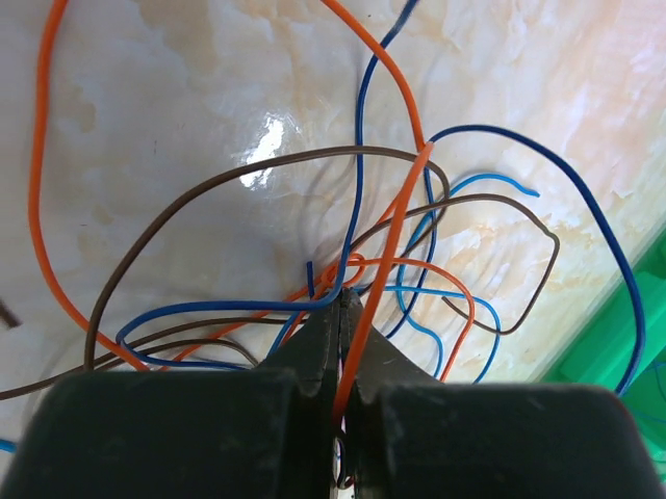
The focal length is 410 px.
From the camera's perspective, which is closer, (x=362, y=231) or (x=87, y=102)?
(x=87, y=102)

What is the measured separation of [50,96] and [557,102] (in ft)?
0.57

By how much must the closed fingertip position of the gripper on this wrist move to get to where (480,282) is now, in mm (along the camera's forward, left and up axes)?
(53, -70, 3)

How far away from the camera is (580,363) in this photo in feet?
0.99

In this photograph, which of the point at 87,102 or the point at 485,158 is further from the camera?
the point at 485,158

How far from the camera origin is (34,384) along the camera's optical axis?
0.358ft

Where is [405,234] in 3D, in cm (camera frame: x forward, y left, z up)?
(15.6, -2.6, 0.6)

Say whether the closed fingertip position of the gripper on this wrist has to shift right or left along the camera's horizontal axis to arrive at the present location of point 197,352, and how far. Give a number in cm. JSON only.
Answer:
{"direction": "left", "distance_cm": 4.7}

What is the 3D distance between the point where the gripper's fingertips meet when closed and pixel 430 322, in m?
0.07

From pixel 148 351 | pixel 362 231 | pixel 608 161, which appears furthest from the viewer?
pixel 608 161

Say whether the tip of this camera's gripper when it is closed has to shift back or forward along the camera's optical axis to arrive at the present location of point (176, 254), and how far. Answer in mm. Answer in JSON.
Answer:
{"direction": "back", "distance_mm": 37}

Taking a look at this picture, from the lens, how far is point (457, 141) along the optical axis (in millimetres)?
146

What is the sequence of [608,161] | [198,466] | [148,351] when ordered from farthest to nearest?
[608,161] → [148,351] → [198,466]

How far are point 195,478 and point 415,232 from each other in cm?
13.8

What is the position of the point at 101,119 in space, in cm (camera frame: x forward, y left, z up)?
(8.8, 5.2, 2.9)

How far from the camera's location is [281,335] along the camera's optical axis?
14.5 centimetres

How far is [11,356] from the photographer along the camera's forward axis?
103 mm

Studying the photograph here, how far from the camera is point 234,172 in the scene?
0.11 m

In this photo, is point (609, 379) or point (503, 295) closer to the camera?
point (503, 295)

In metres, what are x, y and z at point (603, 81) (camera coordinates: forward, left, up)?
(0.174, -0.115, 0.073)

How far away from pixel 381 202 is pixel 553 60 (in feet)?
0.28

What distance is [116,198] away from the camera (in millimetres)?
97

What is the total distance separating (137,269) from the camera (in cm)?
10.9

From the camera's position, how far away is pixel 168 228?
0.352 feet

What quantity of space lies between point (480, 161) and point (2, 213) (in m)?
0.15

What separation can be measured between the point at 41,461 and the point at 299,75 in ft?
0.32

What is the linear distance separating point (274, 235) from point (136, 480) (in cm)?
9.9
